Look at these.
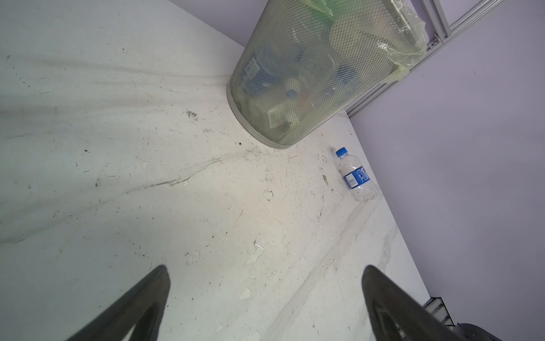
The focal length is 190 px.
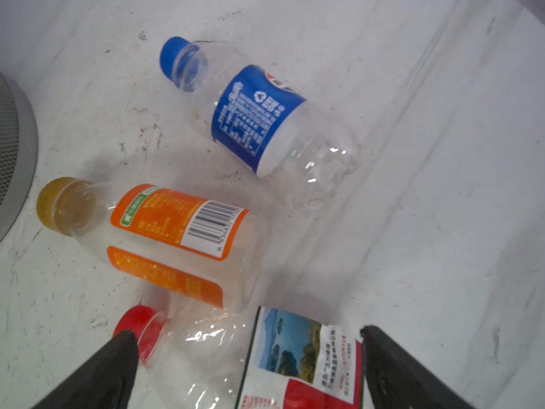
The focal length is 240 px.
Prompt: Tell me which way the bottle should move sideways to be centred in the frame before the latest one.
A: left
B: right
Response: A

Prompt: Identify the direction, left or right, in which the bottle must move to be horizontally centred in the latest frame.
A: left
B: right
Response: B

